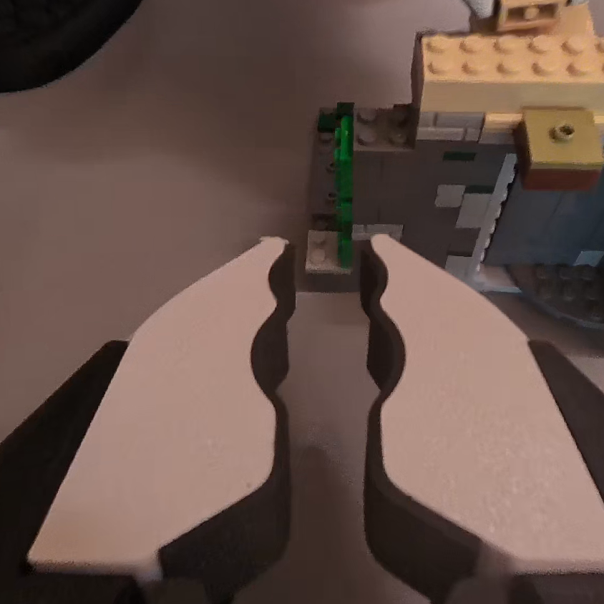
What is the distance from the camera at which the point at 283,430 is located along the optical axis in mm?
80

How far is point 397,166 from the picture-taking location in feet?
0.489

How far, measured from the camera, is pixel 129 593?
2.52 inches

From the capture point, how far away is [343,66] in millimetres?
277

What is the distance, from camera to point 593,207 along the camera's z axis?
0.162 metres

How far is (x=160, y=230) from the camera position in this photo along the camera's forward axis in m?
0.235

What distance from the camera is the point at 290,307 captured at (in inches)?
4.76
